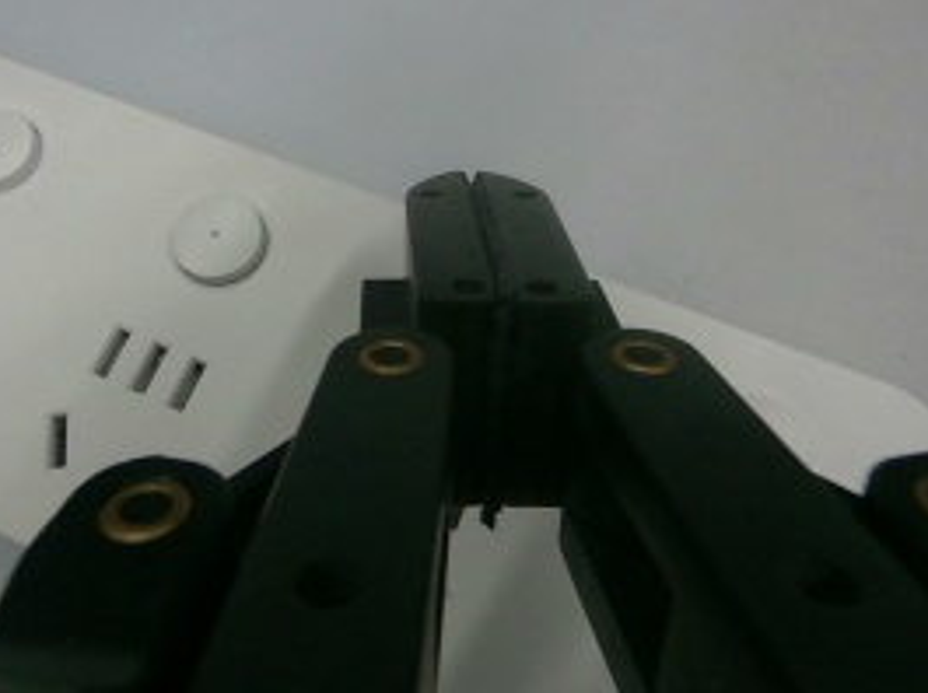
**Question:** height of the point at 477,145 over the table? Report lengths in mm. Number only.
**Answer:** 0

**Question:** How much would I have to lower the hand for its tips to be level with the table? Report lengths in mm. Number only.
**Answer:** 43

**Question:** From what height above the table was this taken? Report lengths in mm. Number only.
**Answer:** 141

